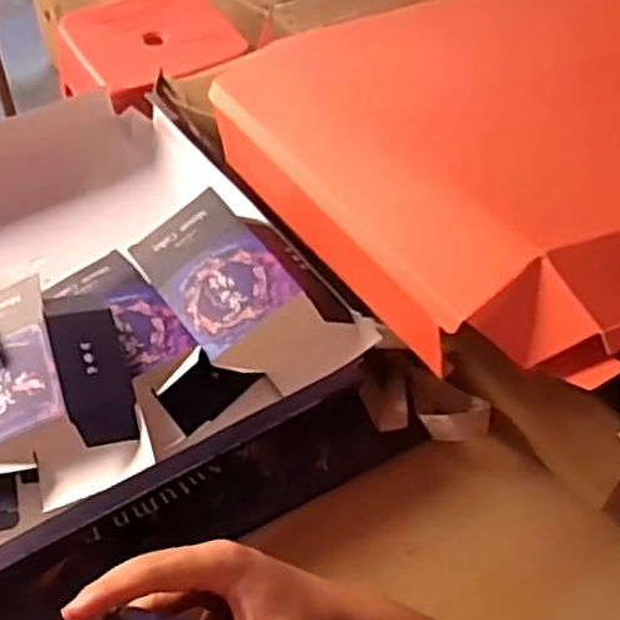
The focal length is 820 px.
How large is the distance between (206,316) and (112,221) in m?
0.185

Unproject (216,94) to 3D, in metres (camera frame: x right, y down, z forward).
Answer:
(-0.077, -0.167, 0.694)

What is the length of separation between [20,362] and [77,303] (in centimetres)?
6.5

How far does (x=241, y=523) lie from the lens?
56.3 centimetres

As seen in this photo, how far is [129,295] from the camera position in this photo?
633mm

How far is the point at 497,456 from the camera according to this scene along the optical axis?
1.977 ft

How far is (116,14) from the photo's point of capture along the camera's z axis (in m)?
1.547

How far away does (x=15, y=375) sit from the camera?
1.854 feet

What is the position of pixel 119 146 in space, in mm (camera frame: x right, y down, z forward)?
(-181, -150, 802)

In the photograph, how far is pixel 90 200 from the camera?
77.8 cm

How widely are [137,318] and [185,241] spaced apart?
2.95 inches

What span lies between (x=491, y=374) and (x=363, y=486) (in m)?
0.123

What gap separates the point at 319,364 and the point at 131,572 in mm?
266

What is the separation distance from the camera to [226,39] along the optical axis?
1.565m

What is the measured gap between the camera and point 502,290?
0.497 meters

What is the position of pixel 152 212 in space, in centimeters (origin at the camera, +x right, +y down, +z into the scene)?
(-14.0, -8.3, 74.1)

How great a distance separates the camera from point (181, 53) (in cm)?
155.5
